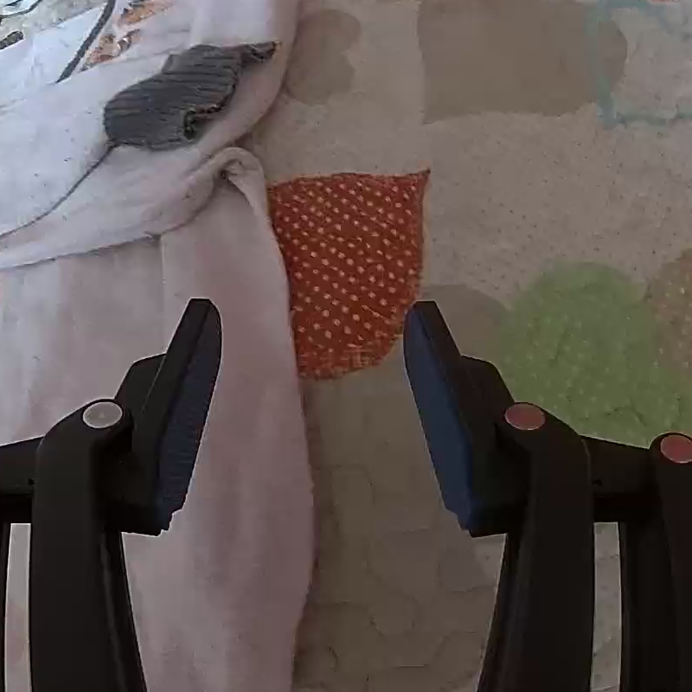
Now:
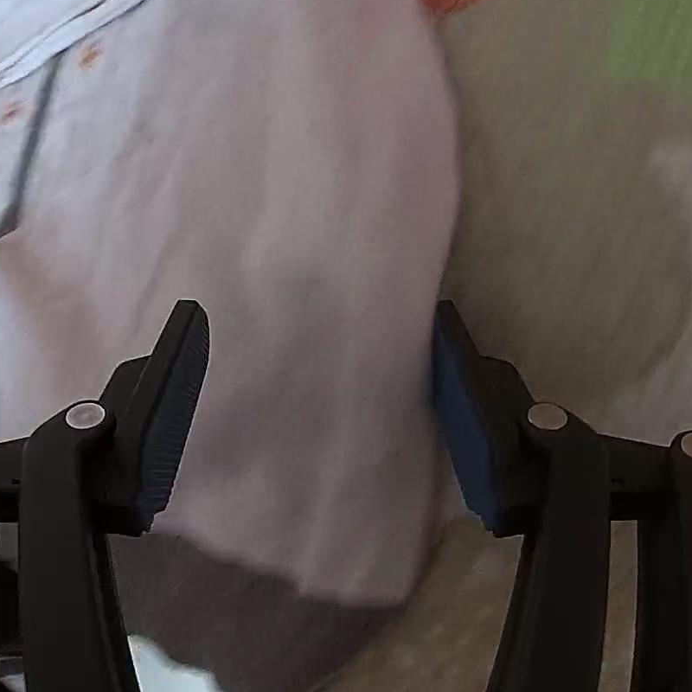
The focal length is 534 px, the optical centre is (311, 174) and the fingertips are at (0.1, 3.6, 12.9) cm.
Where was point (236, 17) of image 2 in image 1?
[128, 324]
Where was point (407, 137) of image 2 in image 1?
[270, 514]
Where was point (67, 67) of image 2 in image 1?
out of view
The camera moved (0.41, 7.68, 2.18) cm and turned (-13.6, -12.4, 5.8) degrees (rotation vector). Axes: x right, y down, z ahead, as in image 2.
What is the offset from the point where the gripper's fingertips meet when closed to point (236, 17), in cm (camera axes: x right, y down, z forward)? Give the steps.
Same point in image 1: (128, 324)
Lens distortion: too large to triangulate
Depth: about 19.8 cm
Right of the camera: about -2.9 cm
Down from the camera: about -6.0 cm
From the fingertips = (right, down, depth) - fingertips = (-2.9, -6.0, 19.8) - (0.1, 3.6, 12.9) = (-3.0, -9.6, 6.9) cm
Between the fingers? no
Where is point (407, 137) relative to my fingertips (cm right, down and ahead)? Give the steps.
Same point in image 1: (270, 514)
Lens distortion: too large to triangulate
Depth: about 13.9 cm
Right of the camera = (x - centre x) * depth / focal length = (407 - 311) * 13.9 / 534 = 2.5 cm
Down from the camera = (y - centre y) * depth / focal length = (137 - 174) * 13.9 / 534 = -1.0 cm
From the fingertips = (right, down, depth) - fingertips = (2.5, -1.0, 13.9) - (0.1, 3.6, 12.9) = (2.4, -4.6, 1.0) cm
Between the fingers? no
